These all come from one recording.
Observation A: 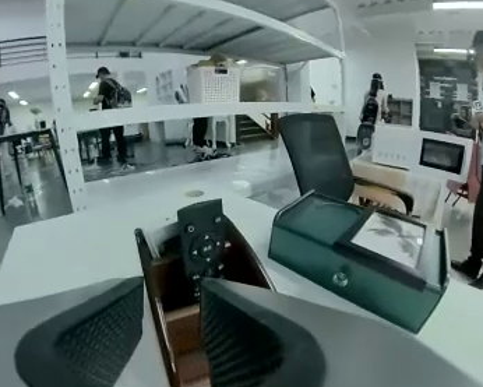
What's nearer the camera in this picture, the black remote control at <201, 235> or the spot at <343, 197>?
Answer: the black remote control at <201, 235>
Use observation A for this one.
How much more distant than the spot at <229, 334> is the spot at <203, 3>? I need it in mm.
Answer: 523 millimetres
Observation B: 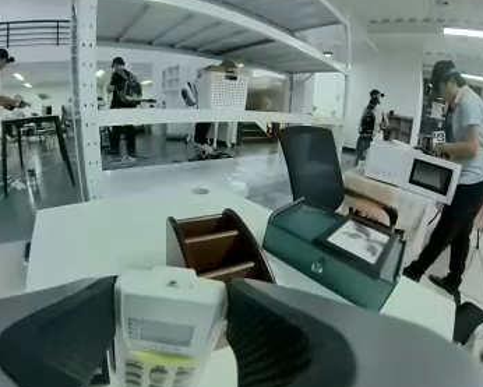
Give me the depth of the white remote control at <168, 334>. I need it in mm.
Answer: 102 millimetres
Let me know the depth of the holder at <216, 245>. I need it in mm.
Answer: 291 millimetres
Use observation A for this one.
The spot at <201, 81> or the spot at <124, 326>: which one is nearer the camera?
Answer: the spot at <124, 326>
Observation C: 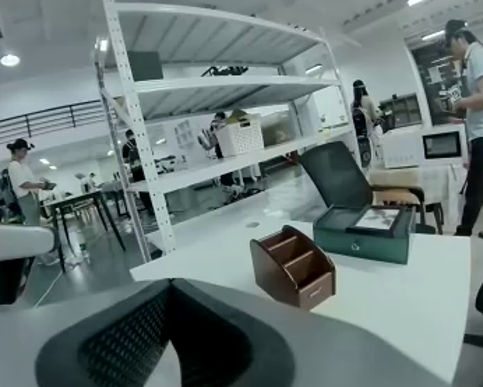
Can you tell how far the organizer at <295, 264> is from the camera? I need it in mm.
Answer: 433 millimetres
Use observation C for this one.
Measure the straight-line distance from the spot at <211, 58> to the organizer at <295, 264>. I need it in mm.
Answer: 1727 millimetres
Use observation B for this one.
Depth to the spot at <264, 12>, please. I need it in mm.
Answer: 1457 millimetres
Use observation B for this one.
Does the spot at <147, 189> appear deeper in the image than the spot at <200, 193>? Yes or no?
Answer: yes
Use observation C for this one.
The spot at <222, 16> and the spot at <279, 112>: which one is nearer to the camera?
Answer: the spot at <222, 16>
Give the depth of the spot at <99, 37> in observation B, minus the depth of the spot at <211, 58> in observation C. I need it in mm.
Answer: -800 millimetres
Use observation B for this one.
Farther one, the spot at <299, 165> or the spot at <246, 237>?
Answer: the spot at <299, 165>
